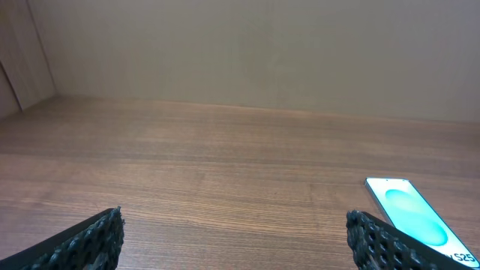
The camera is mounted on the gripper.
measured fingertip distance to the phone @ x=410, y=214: 33 centimetres.
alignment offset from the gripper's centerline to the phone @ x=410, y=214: Right 23 centimetres, then down 16 centimetres.
